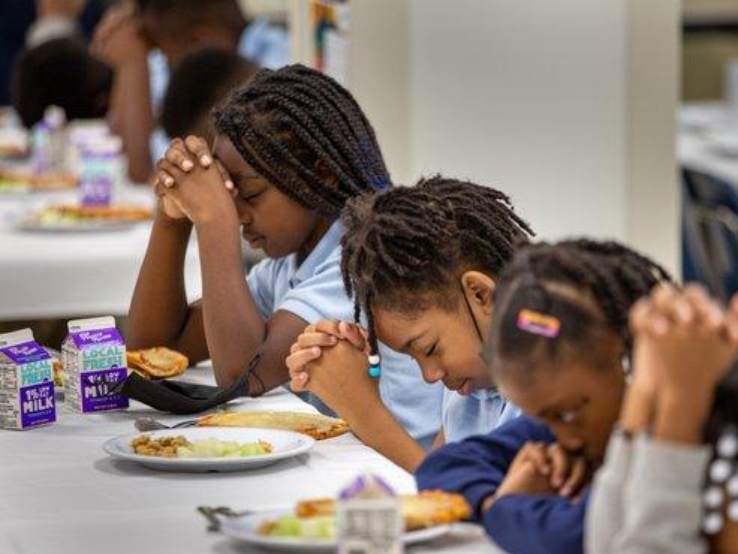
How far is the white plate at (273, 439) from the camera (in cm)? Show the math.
Edges: (102, 449), (311, 449)
Actual size ≈ 27.2 cm
Size in the image = 311 - 102 = 209 px
Focal length ≈ 3020 px
Depth = focal length × actual size / size in the image = 3020 × 27.2 / 209 = 393.0 cm
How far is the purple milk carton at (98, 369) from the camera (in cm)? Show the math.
Edges: (94, 317), (94, 412)
Actual size ≈ 14.4 cm
Size in the image = 412 - 317 = 95 px
Depth = focal length × actual size / size in the image = 3020 × 14.4 / 95 = 457.8 cm
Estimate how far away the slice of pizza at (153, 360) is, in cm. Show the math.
Edges: (126, 363), (189, 363)
Actual size ≈ 10.5 cm
Size in the image = 189 - 126 = 63 px
Depth = focal length × actual size / size in the image = 3020 × 10.5 / 63 = 503.3 cm
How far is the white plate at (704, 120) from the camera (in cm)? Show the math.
Edges: (678, 118), (724, 118)
Actual size ≈ 17.9 cm
Size in the image = 724 - 678 = 46 px
Depth = focal length × actual size / size in the image = 3020 × 17.9 / 46 = 1175.2 cm
